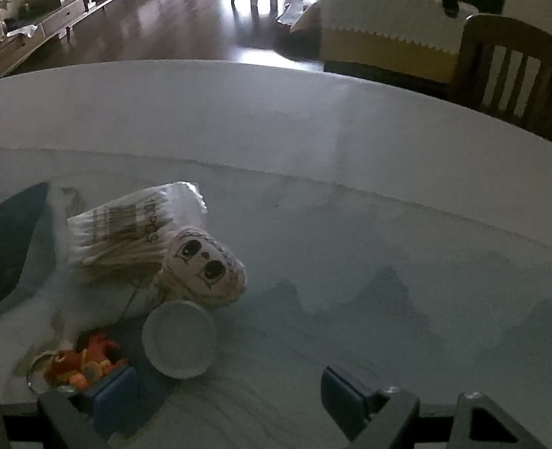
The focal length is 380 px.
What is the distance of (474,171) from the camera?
0.994ft

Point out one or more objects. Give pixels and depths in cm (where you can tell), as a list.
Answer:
- orange toy keychain (87,360): 17.4 cm
- sofa (385,22): 143.1 cm
- white paper cup (179,341): 18.0 cm
- table (392,191): 28.0 cm
- wooden chair (528,73)

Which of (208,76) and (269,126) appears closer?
(269,126)

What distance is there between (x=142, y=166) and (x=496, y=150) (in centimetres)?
33.0

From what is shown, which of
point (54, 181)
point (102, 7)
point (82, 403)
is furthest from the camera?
point (102, 7)

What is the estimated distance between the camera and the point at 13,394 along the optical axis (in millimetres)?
169

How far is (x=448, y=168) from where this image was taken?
0.302 meters

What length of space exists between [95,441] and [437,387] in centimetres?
18.4

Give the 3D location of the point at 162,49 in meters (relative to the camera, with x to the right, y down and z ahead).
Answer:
(-0.693, -1.172, 2.219)

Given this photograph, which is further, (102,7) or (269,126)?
(102,7)

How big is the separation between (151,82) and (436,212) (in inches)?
12.71

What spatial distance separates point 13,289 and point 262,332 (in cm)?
17.7

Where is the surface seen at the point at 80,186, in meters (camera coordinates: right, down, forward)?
(-0.159, -0.036, 0.282)

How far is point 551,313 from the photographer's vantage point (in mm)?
215

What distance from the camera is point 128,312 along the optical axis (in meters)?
0.209

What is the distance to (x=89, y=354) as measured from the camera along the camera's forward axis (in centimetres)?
17.7

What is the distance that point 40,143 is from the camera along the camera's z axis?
0.329m

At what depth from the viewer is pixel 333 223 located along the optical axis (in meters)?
0.257
